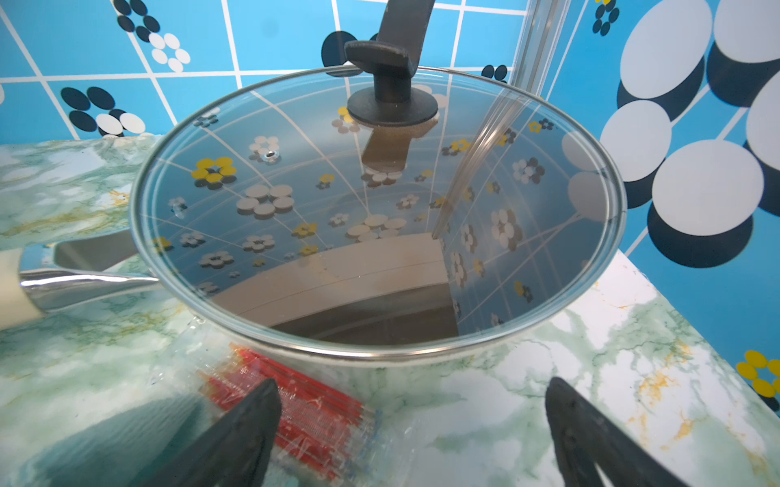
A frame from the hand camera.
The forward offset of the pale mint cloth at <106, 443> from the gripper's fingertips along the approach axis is twenty-one millimetres.
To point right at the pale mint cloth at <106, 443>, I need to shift one hundred sixty-one millimetres to the left and sixty-eight millimetres down.
